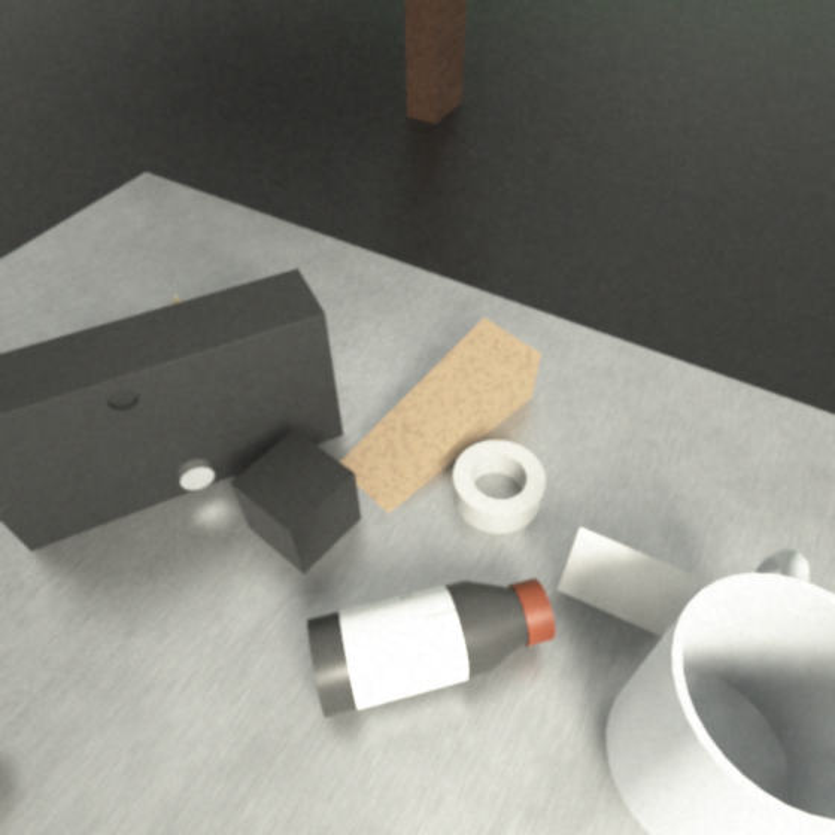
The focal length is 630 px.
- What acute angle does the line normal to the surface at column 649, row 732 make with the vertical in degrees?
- about 90°
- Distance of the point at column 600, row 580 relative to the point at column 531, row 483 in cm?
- about 6.9 cm
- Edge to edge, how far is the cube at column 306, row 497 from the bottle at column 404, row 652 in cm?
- about 3.7 cm
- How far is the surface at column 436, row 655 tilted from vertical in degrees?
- about 49°
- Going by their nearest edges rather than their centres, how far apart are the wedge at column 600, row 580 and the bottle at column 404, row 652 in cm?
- about 1.8 cm
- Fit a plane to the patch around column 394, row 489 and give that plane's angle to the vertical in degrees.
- about 73°
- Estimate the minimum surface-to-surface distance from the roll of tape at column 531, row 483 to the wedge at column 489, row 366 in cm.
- about 0.9 cm
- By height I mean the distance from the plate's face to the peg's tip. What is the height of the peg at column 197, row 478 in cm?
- about 0.7 cm
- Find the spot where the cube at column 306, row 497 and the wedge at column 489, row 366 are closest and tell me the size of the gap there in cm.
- about 1.3 cm
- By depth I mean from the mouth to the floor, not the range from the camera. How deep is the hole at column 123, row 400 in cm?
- about 0.4 cm
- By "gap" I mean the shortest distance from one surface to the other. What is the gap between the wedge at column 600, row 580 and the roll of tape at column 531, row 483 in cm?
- about 2.8 cm
